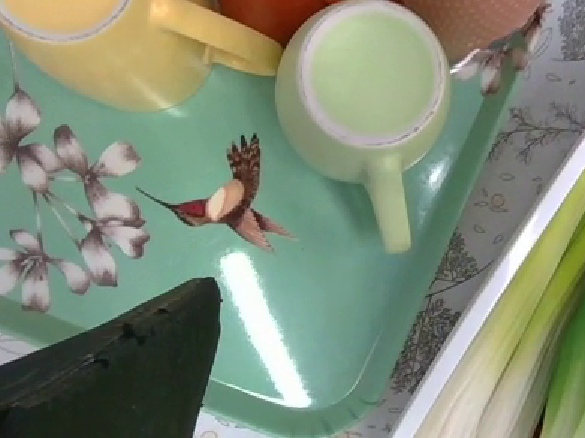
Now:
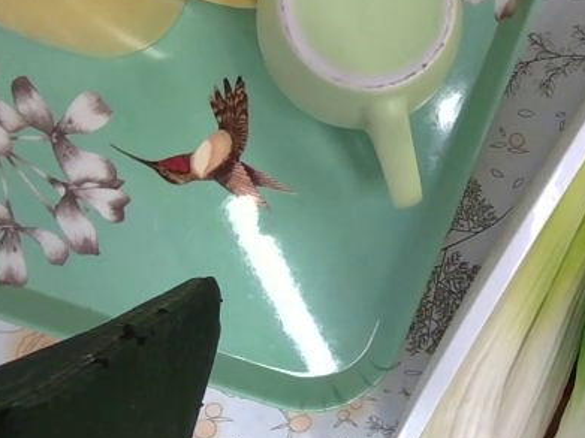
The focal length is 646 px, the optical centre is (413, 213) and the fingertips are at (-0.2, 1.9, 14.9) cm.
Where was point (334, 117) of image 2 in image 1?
[336, 170]
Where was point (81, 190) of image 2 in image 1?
[106, 227]
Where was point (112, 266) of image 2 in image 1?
[128, 298]
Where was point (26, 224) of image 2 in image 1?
[53, 256]
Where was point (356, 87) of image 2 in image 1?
[358, 144]
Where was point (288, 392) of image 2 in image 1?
[280, 421]
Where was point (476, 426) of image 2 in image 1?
out of view
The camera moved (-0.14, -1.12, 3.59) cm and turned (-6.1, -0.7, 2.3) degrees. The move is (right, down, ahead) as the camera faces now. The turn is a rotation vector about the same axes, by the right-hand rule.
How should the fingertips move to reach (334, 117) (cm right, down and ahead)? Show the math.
Match in image 1: (336, 170)
Lens distortion: small
Corrected for the turn = (336, 170) rotated by (6.1, 0.7, -2.3) degrees = (340, 103)
Parallax in y = 103 - 117 = -14 px
Pixels from centre = 103 - 213 = -110 px
Depth = (focal length · move down - pixels from centre · move ahead) / parallax = (646 · (-1.12) - (-110) · 3.59) / (-14) = (-723.52 - (-394.9)) / (-14) = -328.62 / (-14) = 23.5 cm
Right of the camera = (x - centre x) · depth / focal length = (334 - 413) · 23.5 / 646 = -2.9 cm
Down from the camera = (y - centre y) · depth / focal length = (117 - 213) · 23.5 / 646 = -3.5 cm
Offset = (right, down, depth) - fingertips = (-2.9, -3.5, 23.5) - (-0.2, 1.9, 14.9) = (-2.7, -5.4, 8.6) cm
Between the fingers? no
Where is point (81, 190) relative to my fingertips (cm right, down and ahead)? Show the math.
Match in image 1: (106, 227)
Lens distortion: small
Corrected for the turn = (106, 227) rotated by (6.1, 0.7, -2.3) degrees = (114, 170)
Parallax in x = 114 - 81 = 33 px
Pixels from centre = 114 - 413 = -299 px
Depth = (focal length · move right - pixels from centre · move ahead) / parallax = (646 · (-0.14) - (-299) · 3.59) / 33 = (-90.44 - (-1073.41)) / 33 = 982.97 / 33 = 29.8 cm
Right of the camera = (x - centre x) · depth / focal length = (81 - 413) · 29.8 / 646 = -15.3 cm
Down from the camera = (y - centre y) · depth / focal length = (190 - 213) · 29.8 / 646 = -1.1 cm
Offset = (right, down, depth) - fingertips = (-15.3, -1.1, 29.8) - (-0.2, 1.9, 14.9) = (-15.1, -3.0, 14.9) cm
Between the fingers? no
